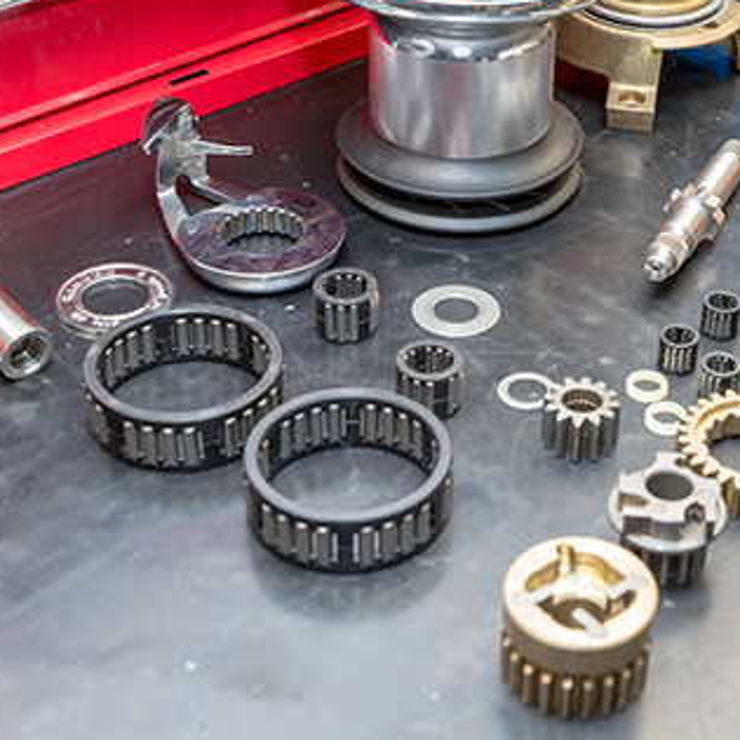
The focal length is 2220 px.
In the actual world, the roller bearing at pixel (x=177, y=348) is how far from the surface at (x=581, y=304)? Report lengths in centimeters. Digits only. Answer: 19.6
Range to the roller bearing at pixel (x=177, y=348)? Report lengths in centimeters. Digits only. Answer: 102.4
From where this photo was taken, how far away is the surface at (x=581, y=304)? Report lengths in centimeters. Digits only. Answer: 108.1
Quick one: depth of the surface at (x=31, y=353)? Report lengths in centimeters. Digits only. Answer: 101.7
